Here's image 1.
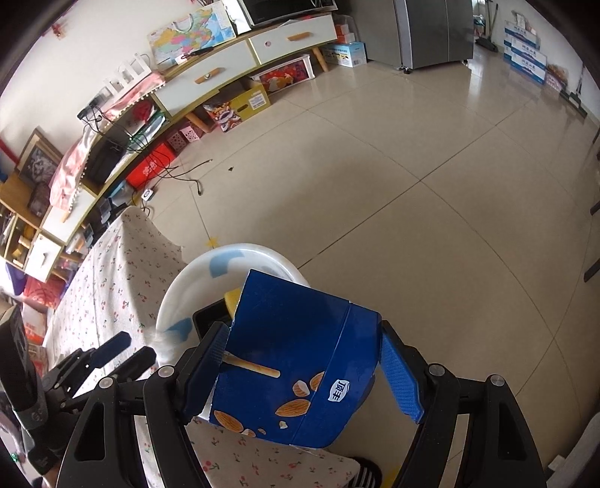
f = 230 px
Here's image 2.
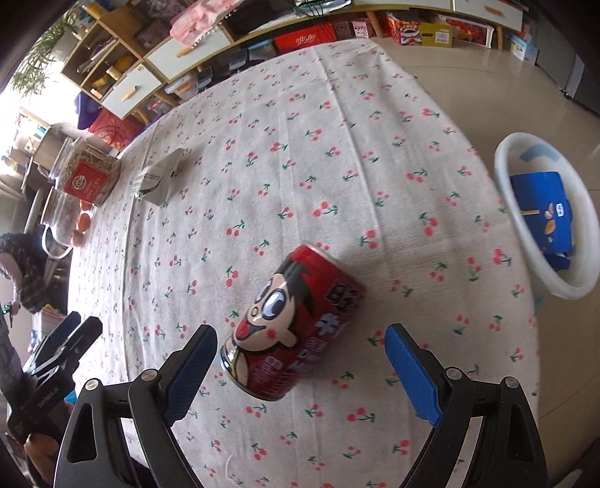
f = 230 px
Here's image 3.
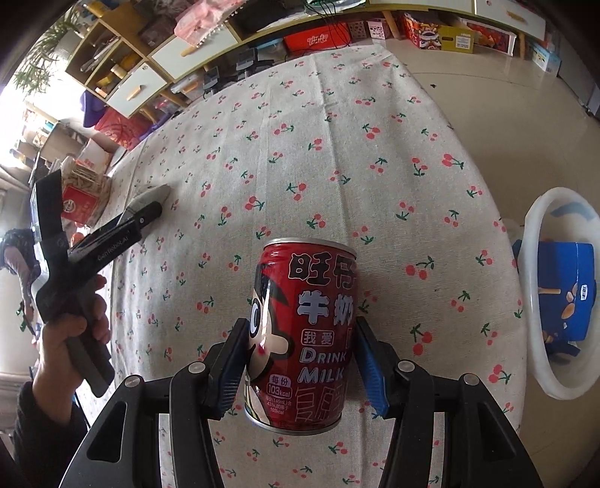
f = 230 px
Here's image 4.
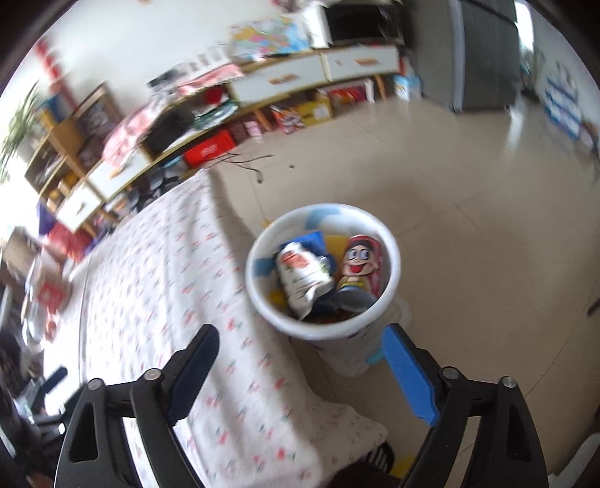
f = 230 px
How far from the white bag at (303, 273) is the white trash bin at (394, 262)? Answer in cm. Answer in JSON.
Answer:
{"estimate_cm": 11.1}
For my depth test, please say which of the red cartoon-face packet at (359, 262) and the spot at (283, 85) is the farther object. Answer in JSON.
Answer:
{"estimate": "spot at (283, 85)"}
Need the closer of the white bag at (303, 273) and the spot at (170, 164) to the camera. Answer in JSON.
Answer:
{"estimate": "white bag at (303, 273)"}
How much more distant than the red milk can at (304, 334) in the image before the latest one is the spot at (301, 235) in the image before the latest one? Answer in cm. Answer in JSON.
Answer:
{"estimate_cm": 6.7}
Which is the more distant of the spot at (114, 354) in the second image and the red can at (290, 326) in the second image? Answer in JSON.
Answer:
{"estimate": "spot at (114, 354) in the second image"}
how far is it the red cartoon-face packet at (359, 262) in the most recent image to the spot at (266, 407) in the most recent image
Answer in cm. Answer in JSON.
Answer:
{"estimate_cm": 18.3}
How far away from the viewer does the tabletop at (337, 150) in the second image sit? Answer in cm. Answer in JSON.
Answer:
{"estimate_cm": 18.0}
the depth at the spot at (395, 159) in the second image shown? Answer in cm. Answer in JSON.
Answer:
{"estimate_cm": 16.3}
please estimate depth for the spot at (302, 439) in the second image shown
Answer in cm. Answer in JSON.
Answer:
{"estimate_cm": 13.6}
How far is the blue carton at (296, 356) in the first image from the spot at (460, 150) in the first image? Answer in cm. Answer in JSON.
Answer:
{"estimate_cm": 82.7}
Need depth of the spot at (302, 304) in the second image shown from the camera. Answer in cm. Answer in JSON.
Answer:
{"estimate_cm": 11.1}
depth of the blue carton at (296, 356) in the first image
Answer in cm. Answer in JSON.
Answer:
{"estimate_cm": 9.9}
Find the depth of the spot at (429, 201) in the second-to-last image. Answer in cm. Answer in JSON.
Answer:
{"estimate_cm": 13.2}
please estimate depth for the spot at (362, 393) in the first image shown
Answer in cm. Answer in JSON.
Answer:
{"estimate_cm": 9.9}
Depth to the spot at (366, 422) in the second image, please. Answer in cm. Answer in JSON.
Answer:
{"estimate_cm": 12.6}
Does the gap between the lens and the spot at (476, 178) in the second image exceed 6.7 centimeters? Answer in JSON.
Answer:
{"estimate": true}
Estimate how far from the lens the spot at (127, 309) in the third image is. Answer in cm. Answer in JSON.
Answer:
{"estimate_cm": 21.5}
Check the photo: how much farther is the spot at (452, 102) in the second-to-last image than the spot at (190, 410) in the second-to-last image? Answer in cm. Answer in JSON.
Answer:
{"estimate_cm": 39.7}
